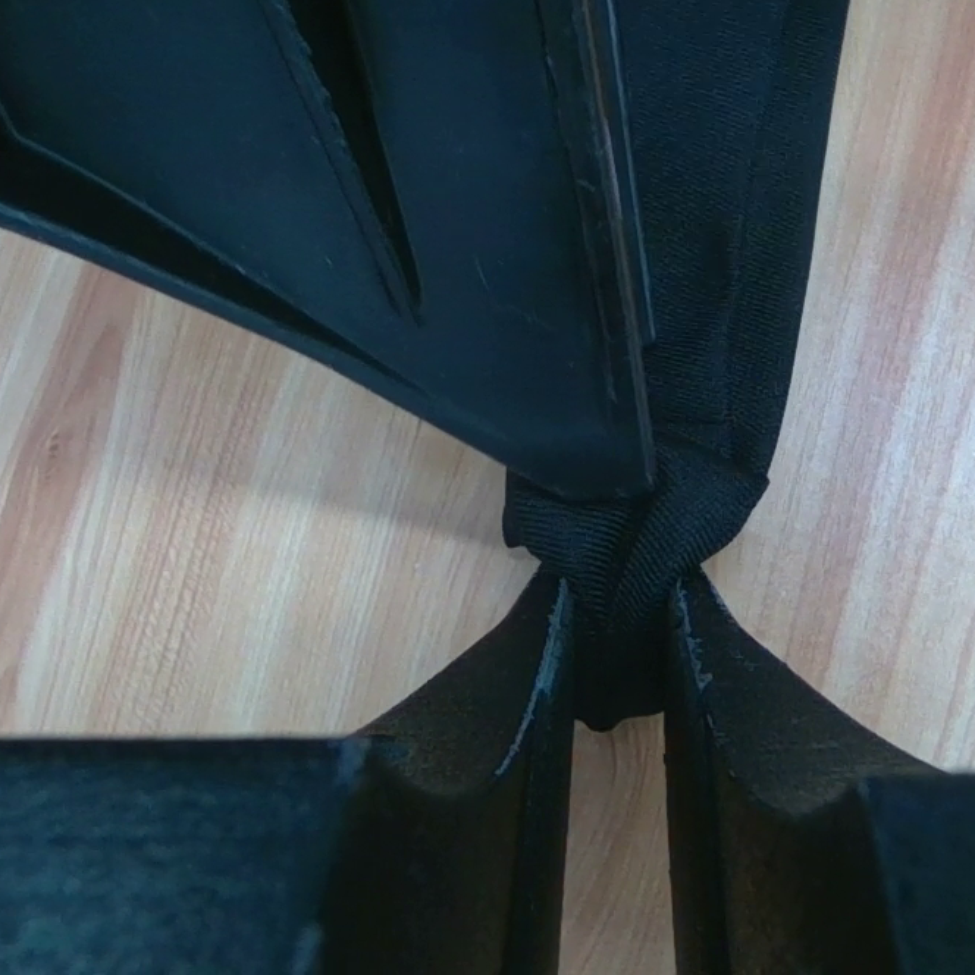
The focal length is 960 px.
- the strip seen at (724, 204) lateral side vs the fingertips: right
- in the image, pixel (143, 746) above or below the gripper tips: below
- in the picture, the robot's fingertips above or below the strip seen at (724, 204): below
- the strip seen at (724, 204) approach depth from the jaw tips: 5 centimetres
